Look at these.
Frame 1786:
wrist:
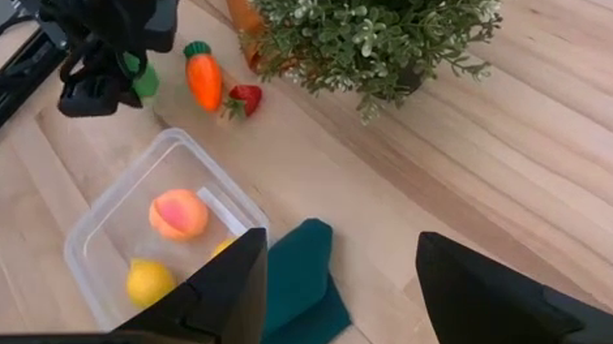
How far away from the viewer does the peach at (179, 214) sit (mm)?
407
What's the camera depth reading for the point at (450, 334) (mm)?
90
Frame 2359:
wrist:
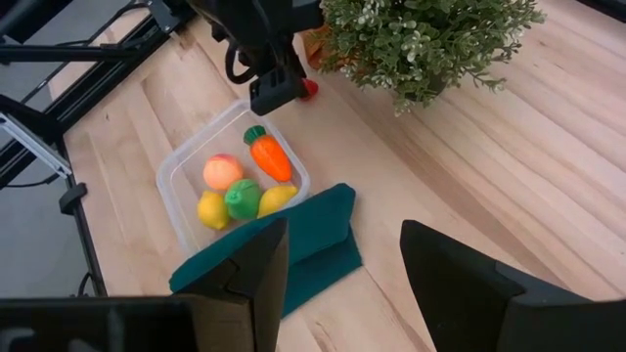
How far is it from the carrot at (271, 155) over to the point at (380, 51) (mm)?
198
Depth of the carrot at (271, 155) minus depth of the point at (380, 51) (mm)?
150
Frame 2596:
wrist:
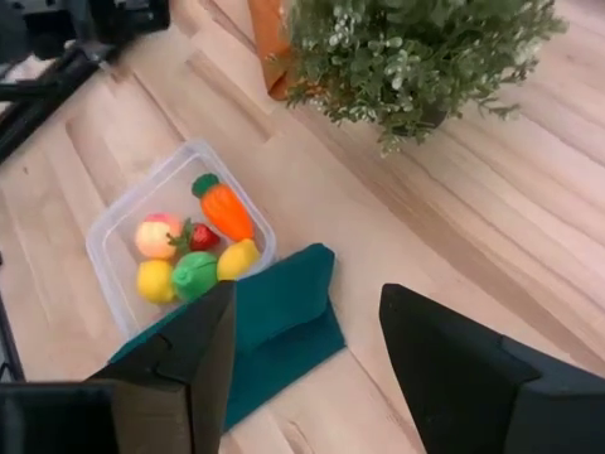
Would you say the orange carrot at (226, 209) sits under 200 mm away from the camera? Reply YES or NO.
NO
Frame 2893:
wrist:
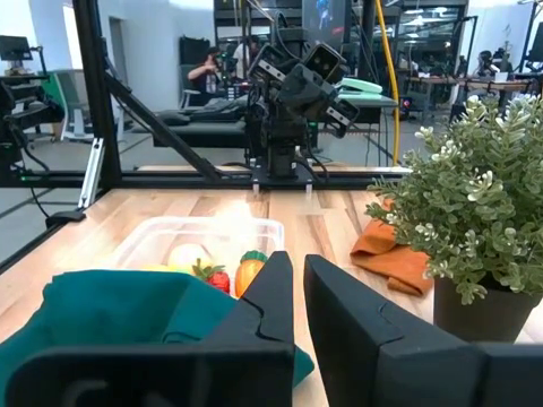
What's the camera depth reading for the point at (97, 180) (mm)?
708
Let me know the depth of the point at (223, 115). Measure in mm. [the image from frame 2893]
1183
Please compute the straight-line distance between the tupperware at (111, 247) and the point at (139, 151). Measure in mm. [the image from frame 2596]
161
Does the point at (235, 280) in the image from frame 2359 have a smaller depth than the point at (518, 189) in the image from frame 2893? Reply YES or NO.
YES
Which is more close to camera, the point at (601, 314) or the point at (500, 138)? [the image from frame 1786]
point at (601, 314)
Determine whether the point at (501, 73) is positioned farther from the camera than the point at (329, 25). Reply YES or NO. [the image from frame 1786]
YES
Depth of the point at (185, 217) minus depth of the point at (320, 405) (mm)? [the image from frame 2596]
106
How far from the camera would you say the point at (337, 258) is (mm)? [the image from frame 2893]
497
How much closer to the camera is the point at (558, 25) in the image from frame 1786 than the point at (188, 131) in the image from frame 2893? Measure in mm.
706
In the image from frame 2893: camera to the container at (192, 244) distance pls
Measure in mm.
451
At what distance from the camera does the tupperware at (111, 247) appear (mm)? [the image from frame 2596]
428
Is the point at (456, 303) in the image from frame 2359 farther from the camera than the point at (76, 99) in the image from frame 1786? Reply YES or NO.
NO
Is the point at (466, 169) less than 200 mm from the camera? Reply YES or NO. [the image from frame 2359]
NO
